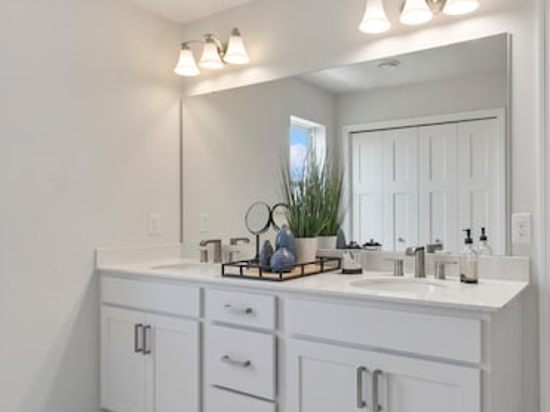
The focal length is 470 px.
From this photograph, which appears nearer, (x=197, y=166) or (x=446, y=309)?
(x=446, y=309)

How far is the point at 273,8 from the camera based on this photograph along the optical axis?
2702 millimetres

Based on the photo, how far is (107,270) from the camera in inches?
105

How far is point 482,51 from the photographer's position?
6.41ft

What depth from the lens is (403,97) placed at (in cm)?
221

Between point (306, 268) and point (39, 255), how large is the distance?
4.37ft

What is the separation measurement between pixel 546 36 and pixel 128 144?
2.24 metres

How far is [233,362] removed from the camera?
2.03 m

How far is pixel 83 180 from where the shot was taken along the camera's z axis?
8.76ft

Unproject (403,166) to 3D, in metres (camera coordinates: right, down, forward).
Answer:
(0.63, -0.19, 2.19)

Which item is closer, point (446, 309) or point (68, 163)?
point (446, 309)

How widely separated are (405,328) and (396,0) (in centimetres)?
156

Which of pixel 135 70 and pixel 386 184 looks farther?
pixel 135 70

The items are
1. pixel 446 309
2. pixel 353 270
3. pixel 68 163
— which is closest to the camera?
pixel 446 309

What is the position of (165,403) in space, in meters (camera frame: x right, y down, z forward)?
(-0.52, 0.96, 2.33)

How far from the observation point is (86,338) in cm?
268

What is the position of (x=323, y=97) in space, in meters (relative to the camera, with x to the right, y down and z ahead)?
(0.27, -0.57, 2.47)

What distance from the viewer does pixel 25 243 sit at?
8.05 ft

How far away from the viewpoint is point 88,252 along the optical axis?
2688 mm

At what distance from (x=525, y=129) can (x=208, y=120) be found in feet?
6.18

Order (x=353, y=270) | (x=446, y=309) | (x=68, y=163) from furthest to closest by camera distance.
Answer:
(x=68, y=163) > (x=353, y=270) > (x=446, y=309)

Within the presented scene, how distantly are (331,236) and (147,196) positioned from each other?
1204 mm

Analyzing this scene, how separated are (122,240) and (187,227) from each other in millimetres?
417
